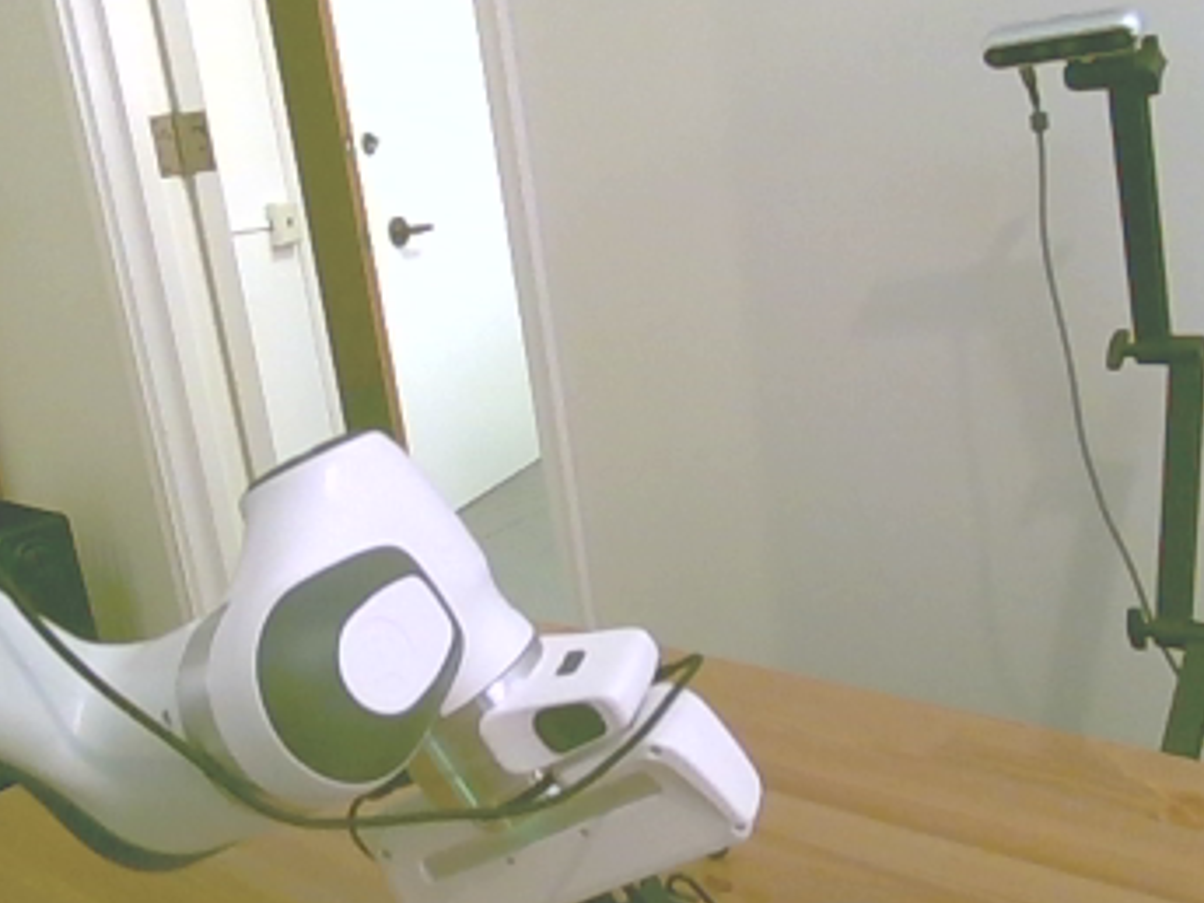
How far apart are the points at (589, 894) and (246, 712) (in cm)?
22.9
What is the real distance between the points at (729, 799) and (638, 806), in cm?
4.5
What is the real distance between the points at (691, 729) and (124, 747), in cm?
24.2
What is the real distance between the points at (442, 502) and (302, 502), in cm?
7.0
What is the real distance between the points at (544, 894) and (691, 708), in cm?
12.4
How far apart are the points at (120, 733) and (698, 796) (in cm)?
25.1
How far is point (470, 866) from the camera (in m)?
0.675
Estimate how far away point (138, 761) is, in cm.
55.8
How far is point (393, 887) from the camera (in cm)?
69.2
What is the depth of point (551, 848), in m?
0.658
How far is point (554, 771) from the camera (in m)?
0.642
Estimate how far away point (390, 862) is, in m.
0.687
